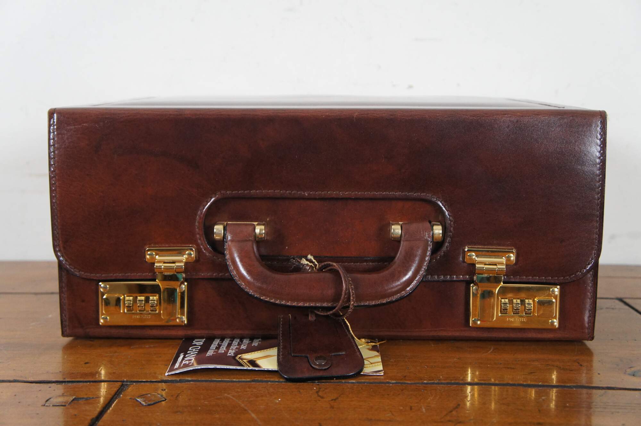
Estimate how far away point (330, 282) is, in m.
0.606
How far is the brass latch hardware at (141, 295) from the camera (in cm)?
63.5
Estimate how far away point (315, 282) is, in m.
0.606
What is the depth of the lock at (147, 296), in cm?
63.5
